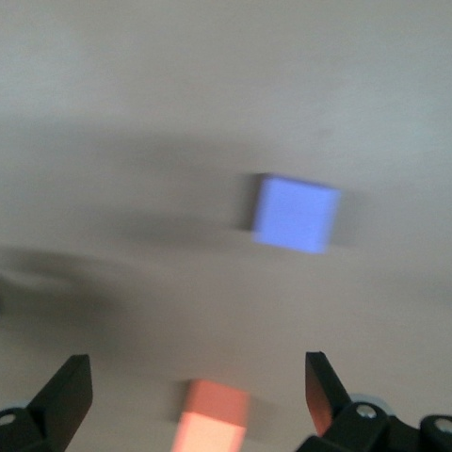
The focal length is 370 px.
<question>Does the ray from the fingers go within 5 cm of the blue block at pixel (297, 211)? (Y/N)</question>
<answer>N</answer>
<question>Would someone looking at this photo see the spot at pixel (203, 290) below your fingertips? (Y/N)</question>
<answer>N.</answer>
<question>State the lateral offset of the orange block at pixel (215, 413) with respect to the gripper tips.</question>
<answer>About 0.4 cm right.</answer>
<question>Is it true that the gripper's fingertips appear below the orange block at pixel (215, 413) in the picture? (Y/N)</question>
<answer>N.</answer>
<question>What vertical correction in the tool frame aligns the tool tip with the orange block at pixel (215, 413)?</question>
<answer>About 17.7 cm down.</answer>
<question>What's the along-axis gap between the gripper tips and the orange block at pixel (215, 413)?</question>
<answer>That'd be 22.5 cm.</answer>
